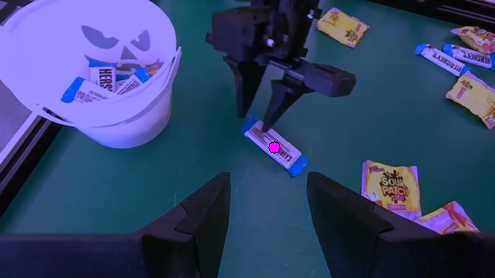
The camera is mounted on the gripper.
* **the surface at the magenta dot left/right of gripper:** right
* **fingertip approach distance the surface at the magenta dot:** 20.0 centimetres
